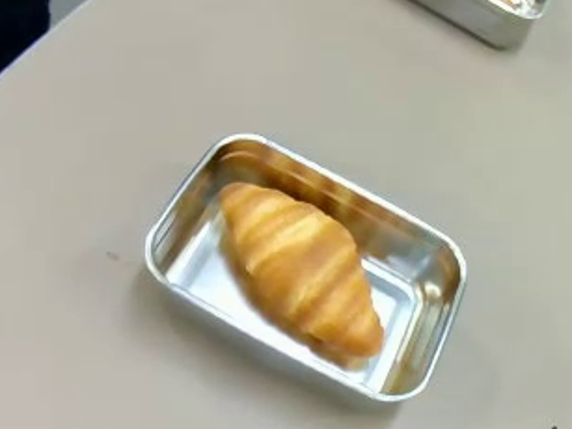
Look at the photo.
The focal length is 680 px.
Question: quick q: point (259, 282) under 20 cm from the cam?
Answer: No.

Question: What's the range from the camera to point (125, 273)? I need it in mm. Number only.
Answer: 431

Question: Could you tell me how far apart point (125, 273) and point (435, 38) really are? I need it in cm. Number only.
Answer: 37.7

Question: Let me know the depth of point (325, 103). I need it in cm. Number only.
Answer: 54.8

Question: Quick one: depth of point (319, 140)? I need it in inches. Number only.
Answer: 20.7

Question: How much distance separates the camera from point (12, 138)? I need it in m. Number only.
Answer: 0.468

